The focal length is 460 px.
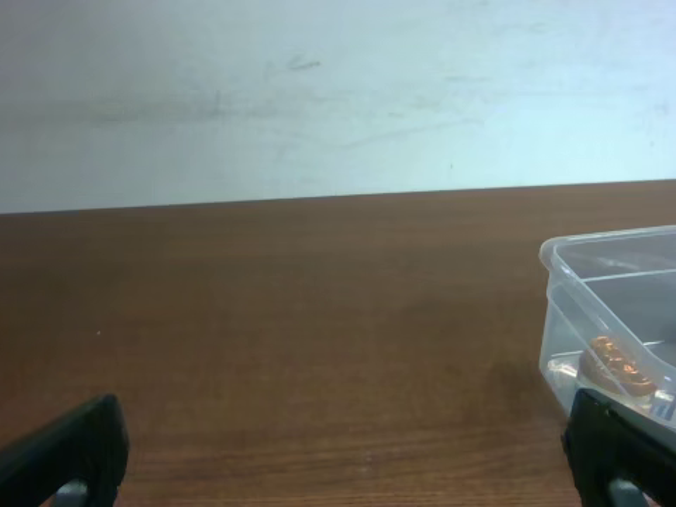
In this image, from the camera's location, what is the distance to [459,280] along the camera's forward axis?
1.413ft

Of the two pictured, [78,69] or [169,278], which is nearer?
[169,278]

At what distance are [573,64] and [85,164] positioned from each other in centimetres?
63.2

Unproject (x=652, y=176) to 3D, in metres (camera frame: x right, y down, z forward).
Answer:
(0.432, -0.105, 0.610)

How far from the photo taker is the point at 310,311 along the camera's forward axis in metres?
0.405

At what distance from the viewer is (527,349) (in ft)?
1.138

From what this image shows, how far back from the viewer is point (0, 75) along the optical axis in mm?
555

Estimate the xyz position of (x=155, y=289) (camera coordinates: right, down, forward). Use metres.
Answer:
(-0.178, 0.035, 0.451)

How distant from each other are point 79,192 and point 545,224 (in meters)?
0.605

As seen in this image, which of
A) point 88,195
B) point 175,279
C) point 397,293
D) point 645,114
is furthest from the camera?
point 88,195

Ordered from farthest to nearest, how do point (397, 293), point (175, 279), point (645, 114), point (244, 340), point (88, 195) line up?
point (88, 195) → point (645, 114) → point (175, 279) → point (397, 293) → point (244, 340)

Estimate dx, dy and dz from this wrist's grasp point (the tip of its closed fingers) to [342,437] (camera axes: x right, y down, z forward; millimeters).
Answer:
(1, 82, 193)

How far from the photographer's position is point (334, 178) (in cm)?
61.8

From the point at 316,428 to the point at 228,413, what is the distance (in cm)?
6.2

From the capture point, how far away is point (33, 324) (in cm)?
41.3

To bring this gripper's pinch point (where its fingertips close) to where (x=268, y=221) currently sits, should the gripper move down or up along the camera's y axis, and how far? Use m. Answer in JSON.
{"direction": "up", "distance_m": 0.073}

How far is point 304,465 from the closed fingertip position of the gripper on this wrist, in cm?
20.2

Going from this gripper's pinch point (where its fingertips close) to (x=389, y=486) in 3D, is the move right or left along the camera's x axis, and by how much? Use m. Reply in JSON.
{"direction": "right", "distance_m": 0.027}

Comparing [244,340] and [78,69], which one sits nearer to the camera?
[244,340]

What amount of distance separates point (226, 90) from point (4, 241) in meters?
0.328

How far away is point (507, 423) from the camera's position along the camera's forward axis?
28.8 centimetres

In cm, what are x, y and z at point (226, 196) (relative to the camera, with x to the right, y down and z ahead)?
(-15.3, -7.8, 63.3)

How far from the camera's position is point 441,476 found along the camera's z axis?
260 mm

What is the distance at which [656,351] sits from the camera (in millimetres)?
330

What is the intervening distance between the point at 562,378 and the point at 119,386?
31.4cm

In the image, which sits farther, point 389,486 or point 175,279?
point 175,279

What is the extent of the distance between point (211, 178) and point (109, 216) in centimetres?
14.4
